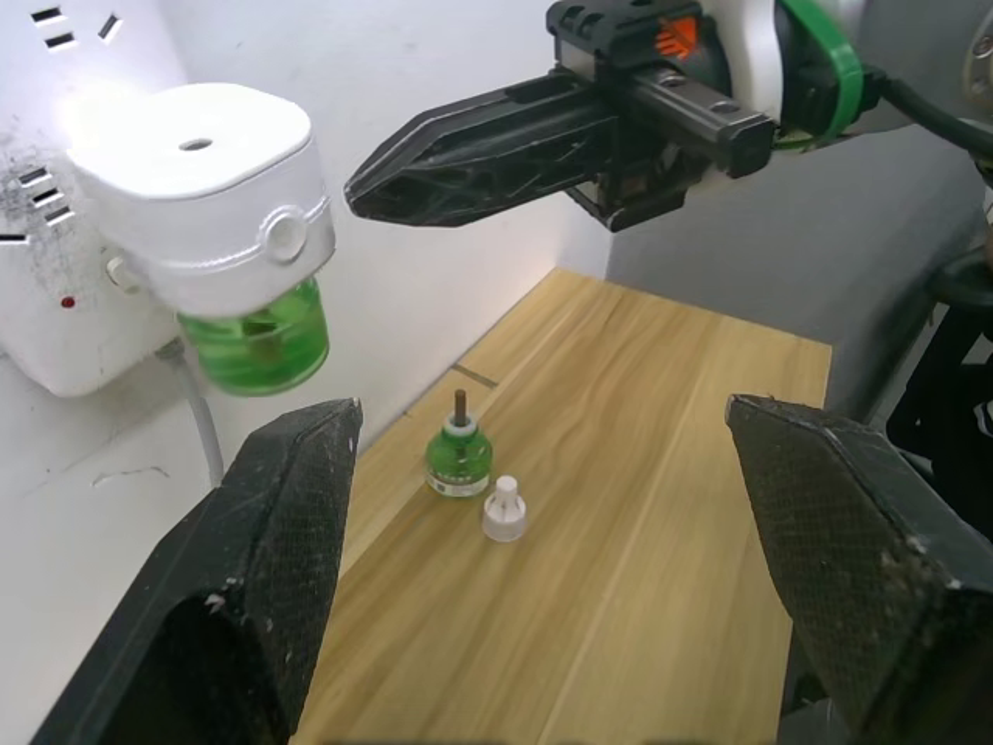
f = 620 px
If we want the white cap near (505,511) and the green liquid bottle near (264,353) less likely to touch, which way should the white cap near (505,511) be nudged sideways in the picture, left or right?

Right.

Which side edge, right or left, would the green liquid bottle near (264,353) leave the frame through if it took the longest horizontal path out?

Right.

Would the camera flash's light be weaker by the time it reached the green liquid bottle near (264,353) than at the white cap near (505,511)?

No.

A shout from the camera bounces off each object. Which of the green liquid bottle near (264,353) or the white cap near (505,511) sends its echo back quicker?

The green liquid bottle.

